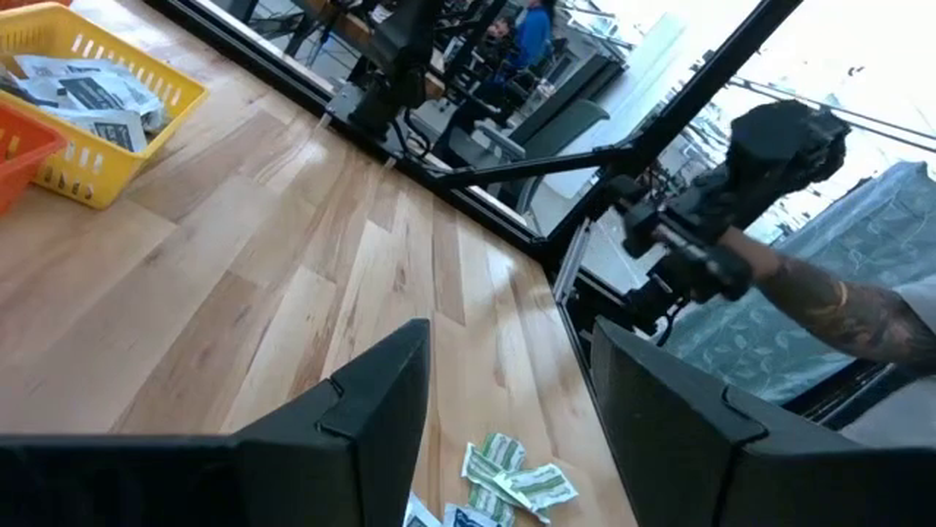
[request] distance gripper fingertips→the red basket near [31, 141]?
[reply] 0.297 meters
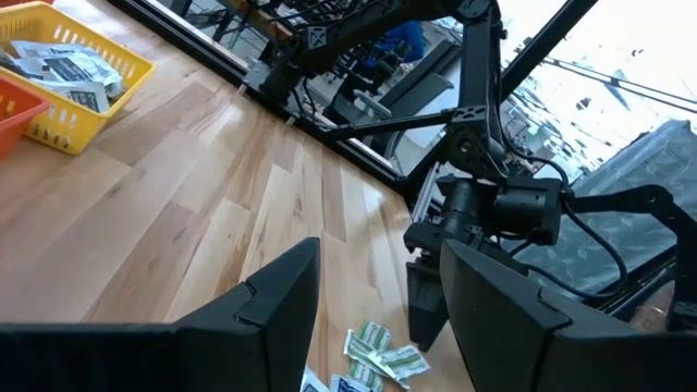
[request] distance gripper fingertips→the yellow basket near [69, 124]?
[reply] 0.310 meters
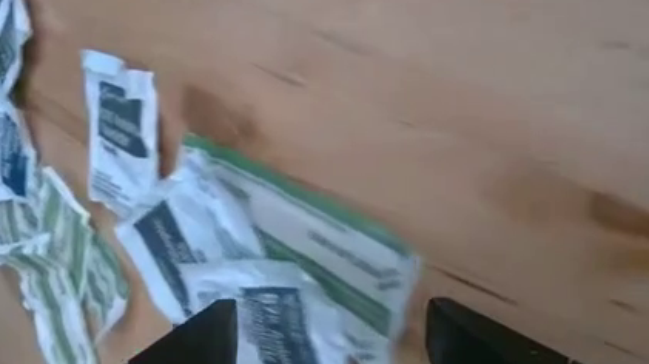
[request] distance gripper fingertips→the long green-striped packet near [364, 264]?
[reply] 0.015 meters
